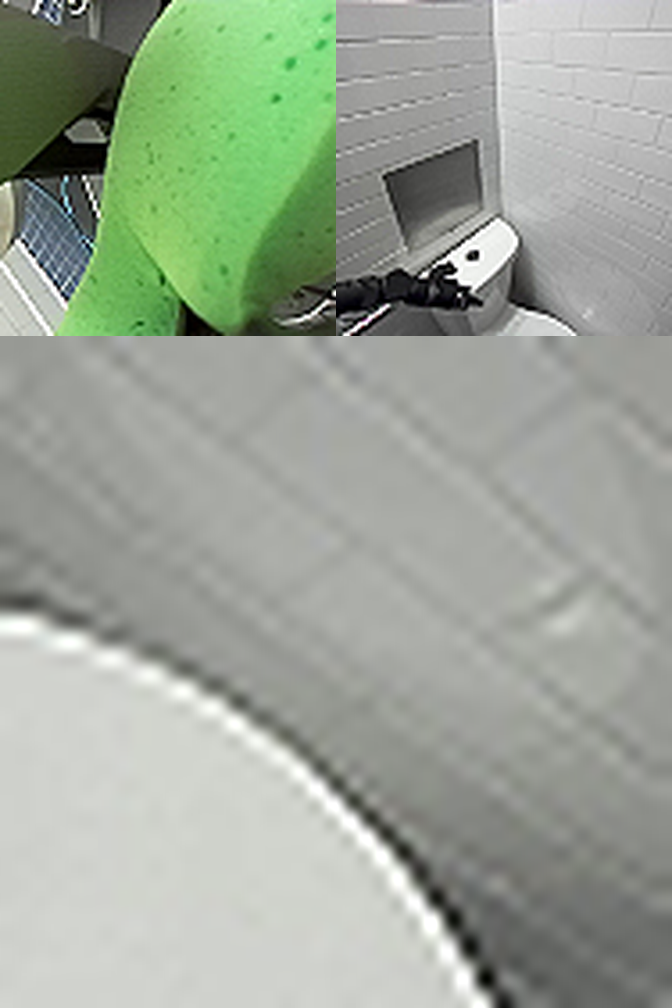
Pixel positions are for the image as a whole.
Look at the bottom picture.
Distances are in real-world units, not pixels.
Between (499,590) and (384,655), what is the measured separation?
8.4cm

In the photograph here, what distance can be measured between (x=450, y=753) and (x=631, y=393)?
26.6 centimetres

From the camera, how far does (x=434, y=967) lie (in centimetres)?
75.2

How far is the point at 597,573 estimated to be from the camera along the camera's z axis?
0.634 m

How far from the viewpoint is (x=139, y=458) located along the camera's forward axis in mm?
676

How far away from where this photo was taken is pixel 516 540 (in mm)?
637

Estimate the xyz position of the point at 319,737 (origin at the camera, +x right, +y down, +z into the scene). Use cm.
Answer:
(-0.6, 3.4, 79.3)

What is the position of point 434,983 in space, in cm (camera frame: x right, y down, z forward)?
(5.2, 15.8, 75.4)

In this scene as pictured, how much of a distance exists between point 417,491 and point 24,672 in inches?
7.58

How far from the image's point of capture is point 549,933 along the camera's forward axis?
87.4 cm

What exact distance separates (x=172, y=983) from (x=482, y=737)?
0.196 meters

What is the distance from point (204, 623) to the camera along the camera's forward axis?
75.0 centimetres

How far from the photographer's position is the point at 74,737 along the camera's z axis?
0.680 metres

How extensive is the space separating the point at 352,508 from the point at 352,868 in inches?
7.70

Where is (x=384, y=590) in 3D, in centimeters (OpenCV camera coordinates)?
(2.5, -3.9, 68.7)

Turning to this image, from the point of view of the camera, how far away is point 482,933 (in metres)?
0.894

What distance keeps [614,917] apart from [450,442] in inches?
13.86

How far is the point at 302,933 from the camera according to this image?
2.360 ft
